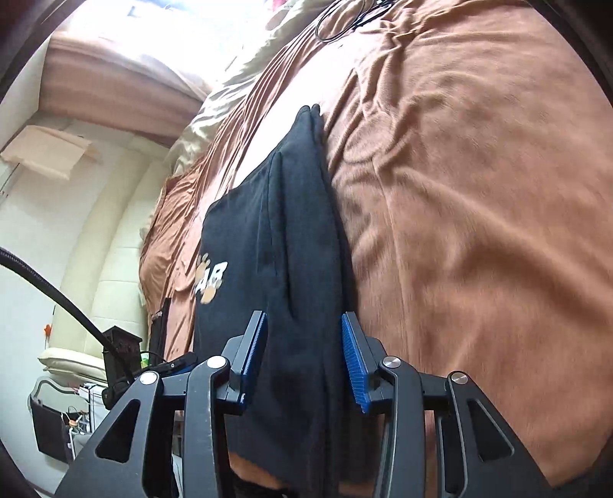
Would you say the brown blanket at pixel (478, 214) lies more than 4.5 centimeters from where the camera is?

yes

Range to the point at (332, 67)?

36.6 centimeters

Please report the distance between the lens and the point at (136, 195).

136.1 centimeters

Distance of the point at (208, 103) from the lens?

104.4 centimeters

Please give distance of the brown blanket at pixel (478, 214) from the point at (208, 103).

138.5 centimeters

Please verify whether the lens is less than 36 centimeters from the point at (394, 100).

yes

